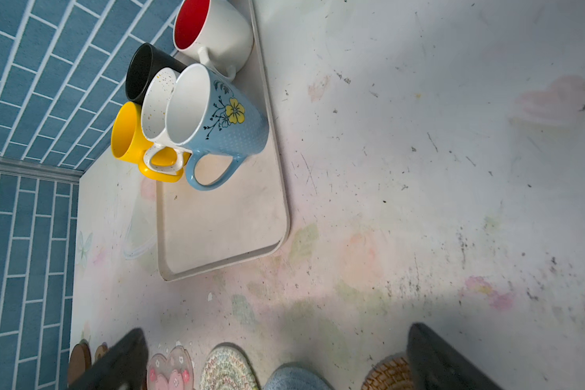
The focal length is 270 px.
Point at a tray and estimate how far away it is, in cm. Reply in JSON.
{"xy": [224, 226], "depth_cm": 36.9}
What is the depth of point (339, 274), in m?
0.260
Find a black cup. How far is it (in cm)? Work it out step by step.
Location: (150, 59)
Endpoints: (133, 101), (165, 52)
Span in the image = sqrt((165 - 133)**2 + (101 - 52)**2) = 59 px
Physical span ~ 8.6 cm
Depth = focal length * physical span / span in the image = 270 * 8.6 / 59 = 39.4 cm
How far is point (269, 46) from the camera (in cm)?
37.1
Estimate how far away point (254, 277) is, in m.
0.325
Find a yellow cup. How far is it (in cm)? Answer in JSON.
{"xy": [124, 134], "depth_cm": 40.9}
